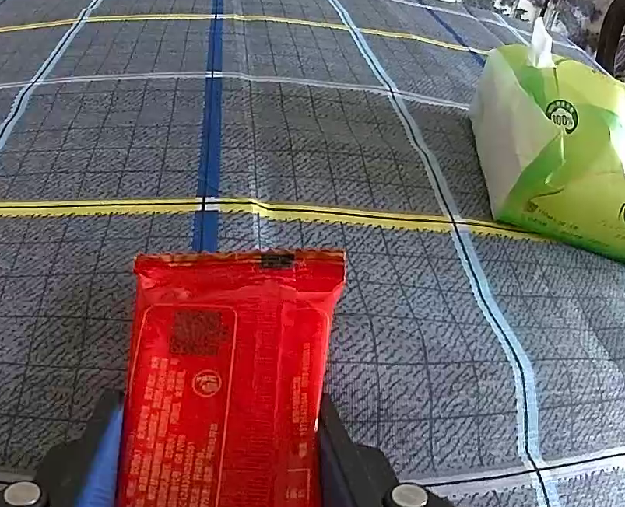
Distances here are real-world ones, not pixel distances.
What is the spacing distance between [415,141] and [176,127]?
118 mm

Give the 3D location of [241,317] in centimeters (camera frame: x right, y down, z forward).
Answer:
(-1.8, 1.6, 11.9)

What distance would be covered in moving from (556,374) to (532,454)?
0.04 metres

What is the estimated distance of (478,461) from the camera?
123mm

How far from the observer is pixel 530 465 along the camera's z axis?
0.12m

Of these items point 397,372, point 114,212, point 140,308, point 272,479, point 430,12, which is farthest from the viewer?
point 430,12

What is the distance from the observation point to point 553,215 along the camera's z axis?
0.619 feet

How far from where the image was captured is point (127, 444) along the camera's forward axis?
9.6 centimetres

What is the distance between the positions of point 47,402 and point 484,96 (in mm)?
234

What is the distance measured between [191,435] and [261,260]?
51mm

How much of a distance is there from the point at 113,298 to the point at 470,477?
121 millimetres

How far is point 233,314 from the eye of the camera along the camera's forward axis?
0.391 feet

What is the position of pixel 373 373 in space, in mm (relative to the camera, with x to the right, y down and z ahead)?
(19, 35, 139)

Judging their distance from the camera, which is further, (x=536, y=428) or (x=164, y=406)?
(x=536, y=428)

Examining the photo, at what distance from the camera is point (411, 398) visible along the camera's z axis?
0.443 ft

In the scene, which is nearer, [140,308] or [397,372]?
[140,308]

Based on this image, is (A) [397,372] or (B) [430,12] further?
(B) [430,12]

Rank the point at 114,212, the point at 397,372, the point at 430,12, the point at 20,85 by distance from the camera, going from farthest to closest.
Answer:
1. the point at 430,12
2. the point at 20,85
3. the point at 114,212
4. the point at 397,372

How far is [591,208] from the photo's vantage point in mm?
180

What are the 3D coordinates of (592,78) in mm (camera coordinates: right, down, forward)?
(137, -82, 188)

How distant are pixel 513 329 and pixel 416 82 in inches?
7.28

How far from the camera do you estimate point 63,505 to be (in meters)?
0.06

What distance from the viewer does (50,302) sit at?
0.14 meters
